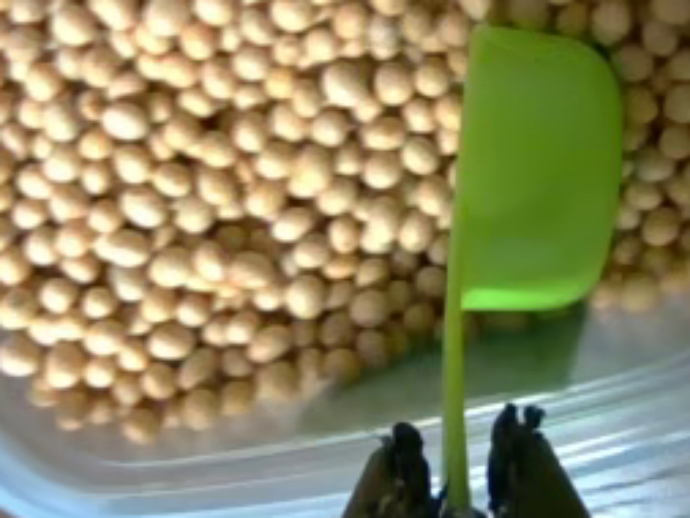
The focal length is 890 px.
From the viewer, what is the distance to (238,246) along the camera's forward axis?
156 millimetres

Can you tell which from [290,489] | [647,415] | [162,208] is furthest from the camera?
[162,208]

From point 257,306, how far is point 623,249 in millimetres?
64

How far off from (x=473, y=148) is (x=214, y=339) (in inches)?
2.47

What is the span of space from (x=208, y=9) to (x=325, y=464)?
7.4 cm

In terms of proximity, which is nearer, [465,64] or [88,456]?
[465,64]

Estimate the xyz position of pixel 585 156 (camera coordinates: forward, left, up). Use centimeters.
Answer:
(12.2, -3.4, 1.4)

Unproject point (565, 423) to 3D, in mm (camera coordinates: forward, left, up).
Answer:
(120, -30, -22)

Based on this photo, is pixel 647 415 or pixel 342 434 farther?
pixel 342 434

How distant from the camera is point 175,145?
0.496ft

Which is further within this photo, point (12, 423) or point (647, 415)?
point (12, 423)

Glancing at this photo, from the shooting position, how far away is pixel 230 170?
153 mm

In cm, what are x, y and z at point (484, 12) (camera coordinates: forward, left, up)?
(13.0, -2.1, 3.7)

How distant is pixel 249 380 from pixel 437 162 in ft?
0.17

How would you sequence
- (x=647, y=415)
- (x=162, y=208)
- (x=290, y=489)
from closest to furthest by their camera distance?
(x=647, y=415) < (x=290, y=489) < (x=162, y=208)

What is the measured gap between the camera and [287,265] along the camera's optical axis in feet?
0.51

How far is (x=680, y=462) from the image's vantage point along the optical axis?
0.18 m

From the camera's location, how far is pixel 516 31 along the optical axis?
0.416ft

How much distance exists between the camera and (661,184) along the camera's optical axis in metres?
0.13

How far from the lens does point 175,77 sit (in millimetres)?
149

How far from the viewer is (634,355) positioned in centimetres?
12.0

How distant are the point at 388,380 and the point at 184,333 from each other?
0.123ft

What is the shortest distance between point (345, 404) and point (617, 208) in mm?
54
